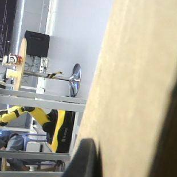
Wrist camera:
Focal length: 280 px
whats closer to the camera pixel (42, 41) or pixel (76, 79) pixel (76, 79)
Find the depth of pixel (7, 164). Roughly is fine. 12 feet
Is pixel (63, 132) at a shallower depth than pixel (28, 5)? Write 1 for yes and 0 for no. 1
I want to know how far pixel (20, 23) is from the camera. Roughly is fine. 16 feet
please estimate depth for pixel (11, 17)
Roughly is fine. 16 feet
